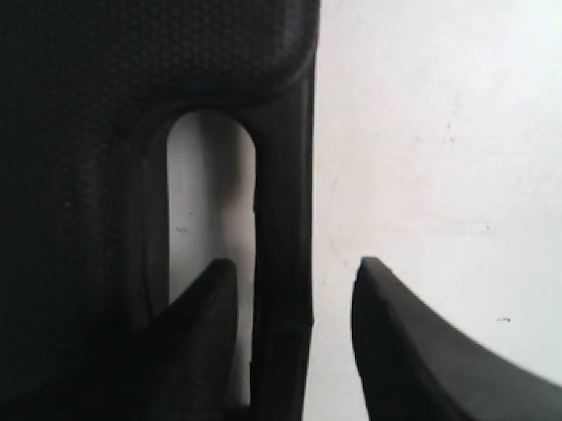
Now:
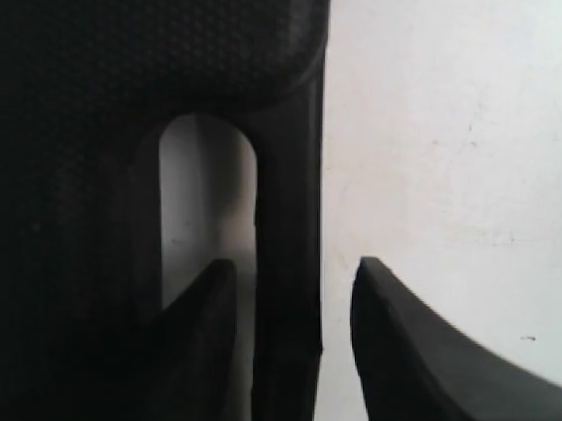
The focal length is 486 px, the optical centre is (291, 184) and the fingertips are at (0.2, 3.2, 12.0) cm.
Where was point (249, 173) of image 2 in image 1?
[248, 166]
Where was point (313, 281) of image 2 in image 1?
[306, 262]
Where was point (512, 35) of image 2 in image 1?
[486, 40]
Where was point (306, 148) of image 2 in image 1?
[299, 139]
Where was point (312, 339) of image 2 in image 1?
[305, 313]
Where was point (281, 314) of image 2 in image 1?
[278, 288]
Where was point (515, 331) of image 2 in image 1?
[492, 313]
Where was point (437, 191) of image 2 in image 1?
[419, 184]
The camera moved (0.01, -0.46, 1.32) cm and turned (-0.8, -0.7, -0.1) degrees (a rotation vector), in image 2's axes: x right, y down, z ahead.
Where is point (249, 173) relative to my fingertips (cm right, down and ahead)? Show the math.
In image 1: (248, 166)
Lens distortion: small
Without the rotation = (248, 166) rotated by (0.8, 0.7, 0.1) degrees = (254, 159)
Parallax in y = 159 - 173 = -14 px
Pixels from centre = 159 - 184 = -25 px
Depth = (focal length * move down - pixels from centre * move ahead) / parallax = (486 * (-0.46) - (-25) * 1.32) / (-14) = (-223.56 - (-33)) / (-14) = -190.56 / (-14) = 13.6 cm
Right of the camera = (x - centre x) * depth / focal length = (249 - 291) * 13.6 / 486 = -1.2 cm
Down from the camera = (y - centre y) * depth / focal length = (173 - 184) * 13.6 / 486 = -0.3 cm
Offset = (right, down, depth) - fingertips = (-1.2, -0.3, 13.6) - (0.2, 3.2, 12.0) = (-1.4, -3.5, 1.6) cm
Between the fingers? no
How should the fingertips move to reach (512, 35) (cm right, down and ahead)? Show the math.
In image 1: (486, 40)
Lens distortion: small
Without the rotation = (486, 40) rotated by (0.8, 0.7, 0.1) degrees = (494, 32)
Parallax in x = 494 - 512 = -18 px
Pixels from centre = 494 - 291 = 203 px
Depth = (focal length * move right - pixels from centre * move ahead) / parallax = (486 * 0.01 - 203 * 1.32) / (-18) = (4.86 - 267.96) / (-18) = -263.1 / (-18) = 14.6 cm
Right of the camera = (x - centre x) * depth / focal length = (512 - 291) * 14.6 / 486 = 6.6 cm
Down from the camera = (y - centre y) * depth / focal length = (35 - 184) * 14.6 / 486 = -4.5 cm
Offset = (right, down, depth) - fingertips = (6.6, -4.5, 14.6) - (0.2, 3.2, 12.0) = (6.4, -7.7, 2.6) cm
Between the fingers? no
